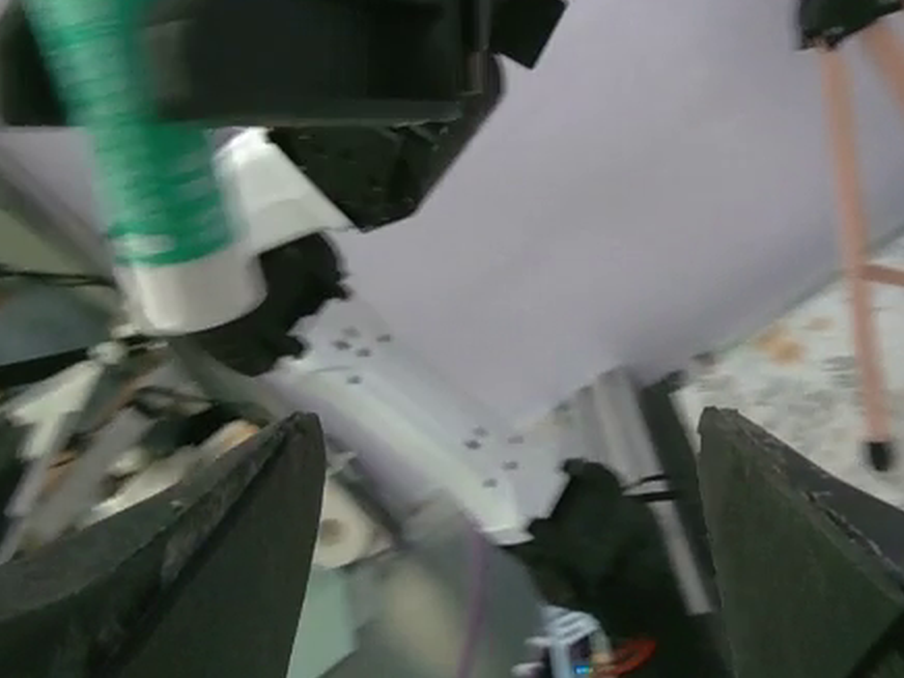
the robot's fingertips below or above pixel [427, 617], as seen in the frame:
above
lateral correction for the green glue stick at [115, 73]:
left
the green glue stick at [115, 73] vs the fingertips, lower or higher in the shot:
higher
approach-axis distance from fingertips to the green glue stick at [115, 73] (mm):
25
